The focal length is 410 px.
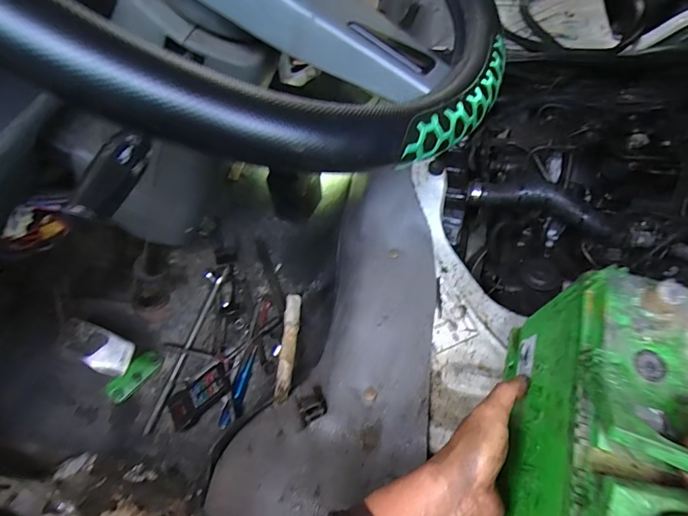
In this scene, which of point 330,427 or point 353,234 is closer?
point 330,427

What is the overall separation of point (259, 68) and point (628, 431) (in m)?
0.354

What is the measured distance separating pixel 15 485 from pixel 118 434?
15.0cm

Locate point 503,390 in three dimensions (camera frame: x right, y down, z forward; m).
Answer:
(0.155, 0.129, 0.393)

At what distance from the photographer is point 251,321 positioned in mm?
826

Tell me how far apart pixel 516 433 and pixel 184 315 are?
64.3 centimetres

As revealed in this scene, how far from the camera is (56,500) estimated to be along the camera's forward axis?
66.9 cm

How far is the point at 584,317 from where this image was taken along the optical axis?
32.6 cm

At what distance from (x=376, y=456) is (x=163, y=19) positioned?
496mm

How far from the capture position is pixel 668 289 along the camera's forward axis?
0.956 ft

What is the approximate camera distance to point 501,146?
2.465 ft

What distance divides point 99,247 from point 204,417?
363 mm

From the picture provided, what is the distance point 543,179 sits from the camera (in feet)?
2.334

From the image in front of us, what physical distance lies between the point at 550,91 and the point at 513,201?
357mm

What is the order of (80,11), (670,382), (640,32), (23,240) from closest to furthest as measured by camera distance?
(80,11), (670,382), (23,240), (640,32)

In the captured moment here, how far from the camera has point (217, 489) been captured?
0.542m

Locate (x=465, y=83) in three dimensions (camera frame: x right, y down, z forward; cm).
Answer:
(7.4, -10.7, 24.8)

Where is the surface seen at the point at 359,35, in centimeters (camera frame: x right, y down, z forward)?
(1.0, -14.3, 26.0)

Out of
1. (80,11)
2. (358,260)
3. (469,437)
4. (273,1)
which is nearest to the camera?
(80,11)

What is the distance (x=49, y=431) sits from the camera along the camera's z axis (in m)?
0.676

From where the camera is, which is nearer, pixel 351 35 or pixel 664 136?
pixel 351 35

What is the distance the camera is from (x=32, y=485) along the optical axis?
64.4cm
